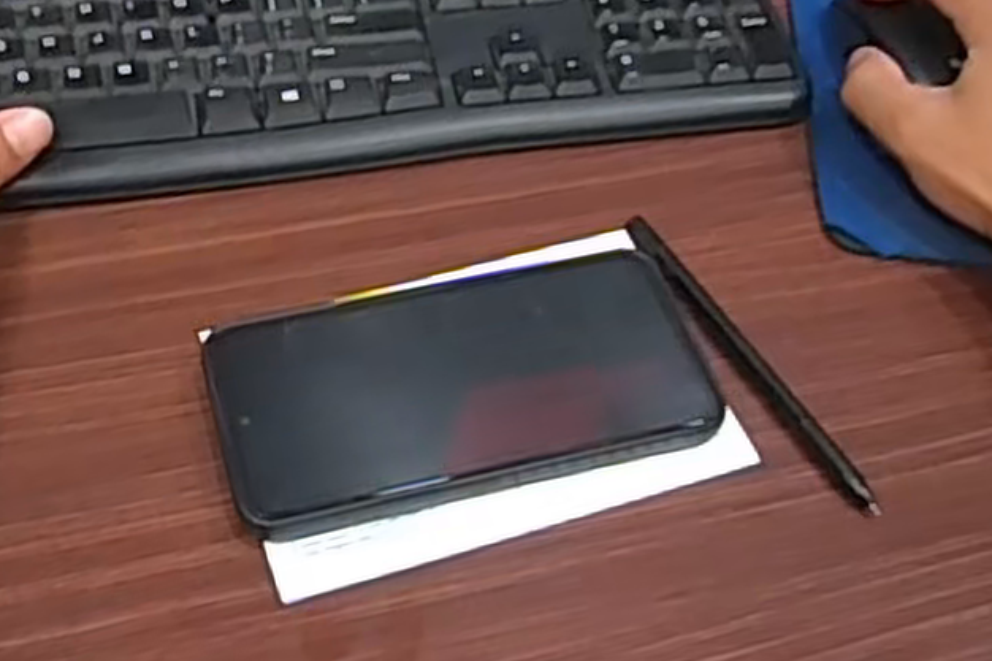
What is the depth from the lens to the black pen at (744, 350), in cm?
42.7
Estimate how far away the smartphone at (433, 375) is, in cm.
41.0
